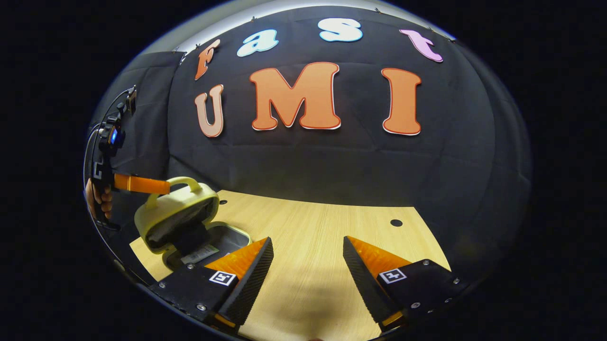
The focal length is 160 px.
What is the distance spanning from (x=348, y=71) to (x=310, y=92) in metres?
0.165

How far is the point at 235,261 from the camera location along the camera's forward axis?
9.3 centimetres

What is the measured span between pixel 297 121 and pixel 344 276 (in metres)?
0.587

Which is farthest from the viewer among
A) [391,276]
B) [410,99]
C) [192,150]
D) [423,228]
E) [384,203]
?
[192,150]

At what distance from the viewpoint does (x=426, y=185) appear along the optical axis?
19.43 inches

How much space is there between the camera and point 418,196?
1.734 feet

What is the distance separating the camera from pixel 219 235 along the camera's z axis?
438 mm

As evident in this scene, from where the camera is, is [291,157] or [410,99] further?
[291,157]

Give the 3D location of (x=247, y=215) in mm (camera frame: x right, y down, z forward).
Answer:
(-259, 201, 609)

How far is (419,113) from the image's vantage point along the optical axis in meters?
0.382

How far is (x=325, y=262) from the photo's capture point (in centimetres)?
36.6

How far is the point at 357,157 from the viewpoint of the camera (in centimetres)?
53.4

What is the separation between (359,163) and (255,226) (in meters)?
0.483

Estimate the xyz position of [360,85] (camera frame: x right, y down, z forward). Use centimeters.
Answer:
(18.1, -34.0, 40.5)

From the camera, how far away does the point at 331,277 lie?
1.011ft

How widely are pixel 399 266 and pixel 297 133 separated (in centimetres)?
54.7

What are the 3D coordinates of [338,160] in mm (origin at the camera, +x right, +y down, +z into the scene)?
(121, -62, 559)

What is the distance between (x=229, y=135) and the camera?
632mm

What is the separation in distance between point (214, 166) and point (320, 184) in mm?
611

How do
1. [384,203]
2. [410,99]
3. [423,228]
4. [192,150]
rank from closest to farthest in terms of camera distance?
[410,99] < [423,228] < [384,203] < [192,150]

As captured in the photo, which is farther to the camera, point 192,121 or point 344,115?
point 192,121

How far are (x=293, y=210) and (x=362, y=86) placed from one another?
0.617 meters

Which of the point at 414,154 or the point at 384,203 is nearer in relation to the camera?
the point at 414,154
